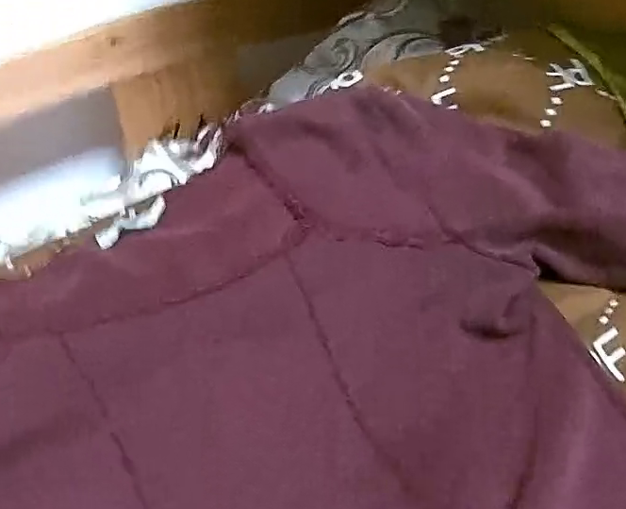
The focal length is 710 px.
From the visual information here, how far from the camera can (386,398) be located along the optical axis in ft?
1.15

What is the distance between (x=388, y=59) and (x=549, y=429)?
31.7cm

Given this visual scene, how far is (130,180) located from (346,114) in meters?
0.20

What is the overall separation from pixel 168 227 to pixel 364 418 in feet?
0.61

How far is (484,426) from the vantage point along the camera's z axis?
1.051 feet

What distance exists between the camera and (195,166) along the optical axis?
555 millimetres

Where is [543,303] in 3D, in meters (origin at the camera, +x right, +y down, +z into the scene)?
(0.127, 0.022, 0.371)

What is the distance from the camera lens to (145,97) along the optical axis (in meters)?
0.60

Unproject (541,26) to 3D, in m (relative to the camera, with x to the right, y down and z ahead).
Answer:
(0.179, -0.184, 0.508)

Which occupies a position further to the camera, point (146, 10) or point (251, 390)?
point (146, 10)

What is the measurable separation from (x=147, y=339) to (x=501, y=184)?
0.23m

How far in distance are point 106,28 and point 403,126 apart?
0.28m

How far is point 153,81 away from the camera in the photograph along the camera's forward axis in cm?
60.1

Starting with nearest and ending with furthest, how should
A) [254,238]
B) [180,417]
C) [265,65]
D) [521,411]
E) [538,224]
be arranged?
[521,411] → [180,417] → [538,224] → [254,238] → [265,65]

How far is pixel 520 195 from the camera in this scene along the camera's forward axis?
40.9 centimetres

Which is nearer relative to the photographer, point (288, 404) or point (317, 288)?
point (288, 404)

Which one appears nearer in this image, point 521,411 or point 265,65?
point 521,411

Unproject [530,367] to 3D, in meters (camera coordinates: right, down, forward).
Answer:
(0.111, 0.053, 0.340)

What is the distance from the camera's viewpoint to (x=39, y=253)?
458 millimetres

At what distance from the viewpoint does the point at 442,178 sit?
43.1 centimetres

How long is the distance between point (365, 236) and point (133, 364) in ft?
0.52

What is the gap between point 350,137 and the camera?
453 mm

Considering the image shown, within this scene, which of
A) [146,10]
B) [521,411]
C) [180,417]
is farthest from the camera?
[146,10]
